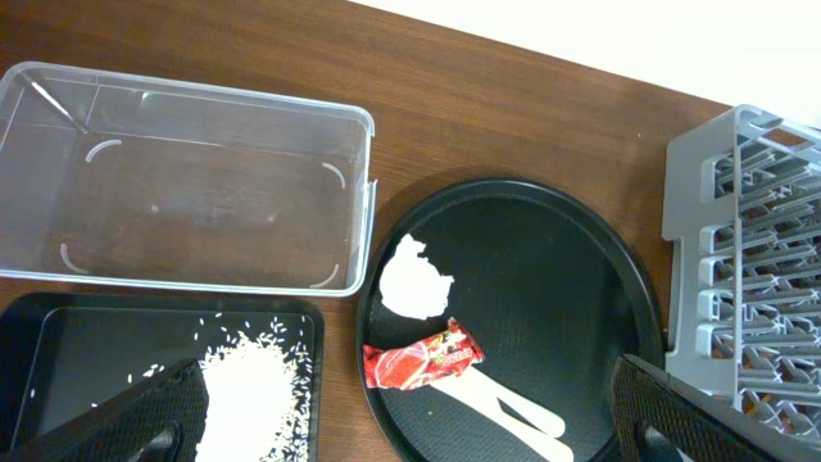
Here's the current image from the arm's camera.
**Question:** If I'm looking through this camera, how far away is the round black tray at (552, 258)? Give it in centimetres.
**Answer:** About 51.7 cm.

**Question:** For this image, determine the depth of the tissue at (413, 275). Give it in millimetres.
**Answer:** About 472 mm.

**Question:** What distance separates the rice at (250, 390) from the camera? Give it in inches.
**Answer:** About 15.9 in.

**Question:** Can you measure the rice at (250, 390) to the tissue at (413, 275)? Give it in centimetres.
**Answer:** About 20.3 cm.

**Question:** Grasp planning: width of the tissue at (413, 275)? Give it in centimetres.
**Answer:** About 8.3 cm.

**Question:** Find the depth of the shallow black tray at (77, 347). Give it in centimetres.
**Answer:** About 38.6 cm.

